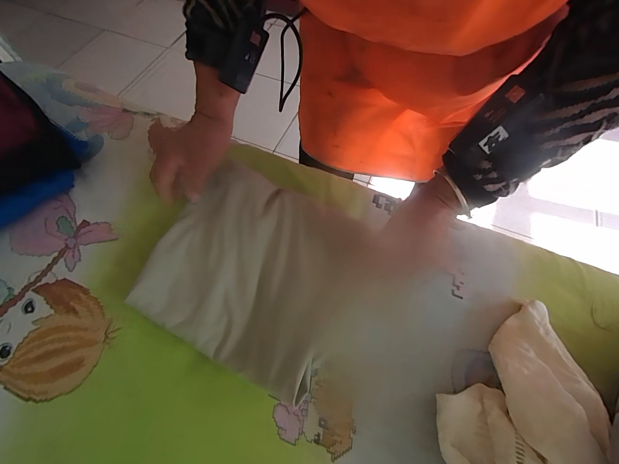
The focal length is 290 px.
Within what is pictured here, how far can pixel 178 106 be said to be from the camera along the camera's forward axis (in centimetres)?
159.2

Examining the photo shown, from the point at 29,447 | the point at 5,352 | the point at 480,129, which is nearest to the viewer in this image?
the point at 480,129

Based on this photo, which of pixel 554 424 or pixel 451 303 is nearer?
pixel 554 424

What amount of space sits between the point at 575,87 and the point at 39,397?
614 mm

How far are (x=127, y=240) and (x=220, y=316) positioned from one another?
0.657 ft

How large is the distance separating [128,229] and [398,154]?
480mm

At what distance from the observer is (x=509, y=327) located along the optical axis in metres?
0.365

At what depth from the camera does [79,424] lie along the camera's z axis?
1.063 feet

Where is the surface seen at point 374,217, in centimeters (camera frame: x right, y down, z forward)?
(10.1, -2.3, 44.9)

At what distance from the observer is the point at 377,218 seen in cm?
44.8

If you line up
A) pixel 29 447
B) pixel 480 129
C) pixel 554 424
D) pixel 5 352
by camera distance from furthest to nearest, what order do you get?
1. pixel 5 352
2. pixel 29 447
3. pixel 554 424
4. pixel 480 129

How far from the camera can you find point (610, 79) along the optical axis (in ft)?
0.690

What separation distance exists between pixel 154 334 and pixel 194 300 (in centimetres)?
7.3

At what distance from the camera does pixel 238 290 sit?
36.3 centimetres

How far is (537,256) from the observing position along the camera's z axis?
43.1 centimetres

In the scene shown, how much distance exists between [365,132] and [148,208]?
15.48 inches

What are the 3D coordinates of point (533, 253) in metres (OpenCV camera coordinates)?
(0.338, 0.032, 0.434)

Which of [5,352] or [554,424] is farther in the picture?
[5,352]

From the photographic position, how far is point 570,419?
0.921 ft

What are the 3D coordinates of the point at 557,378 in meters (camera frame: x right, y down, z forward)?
(0.265, 0.157, 0.308)

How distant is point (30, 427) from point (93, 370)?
0.074 metres

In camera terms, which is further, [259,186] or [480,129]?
[259,186]

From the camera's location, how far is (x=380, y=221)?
44.7 cm
